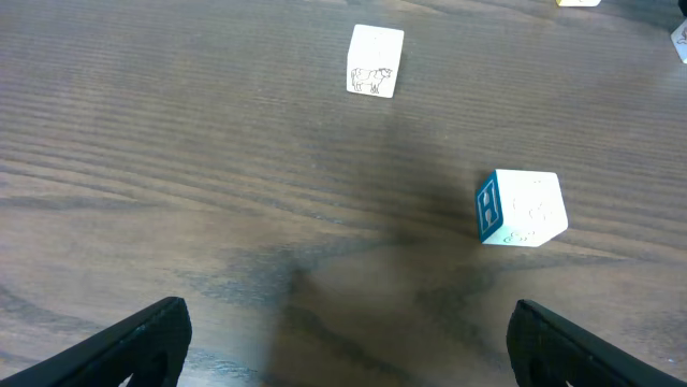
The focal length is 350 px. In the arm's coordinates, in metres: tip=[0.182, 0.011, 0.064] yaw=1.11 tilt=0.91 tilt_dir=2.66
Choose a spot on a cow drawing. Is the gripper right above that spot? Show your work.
Cow drawing: pixel (370, 76)
Where the gripper would land: (339, 337)
Error right in the picture ~ 0.016 m
Error up in the picture ~ 0.143 m
Picture right, in the arm's axes = (cos(yaw), sin(yaw)) = (cos(1.11), sin(1.11)) = (0.445, 0.896)
Picture up, in the arm's axes = (-sin(yaw), cos(yaw)) = (-0.896, 0.445)
Move = error right * picture right + error up * picture up = 0.016 * (0.445, 0.896) + 0.143 * (-0.896, 0.445) = (-0.121, 0.078) m
Goal = tip + move = (0.182, 0.011) + (-0.121, 0.078) = (0.061, 0.089) m
Distance to move = sqrt((-0.121)**2 + 0.078**2) = 0.144 m
Lined up (within 0.02 m)? 0.144 >= 0.02, so no
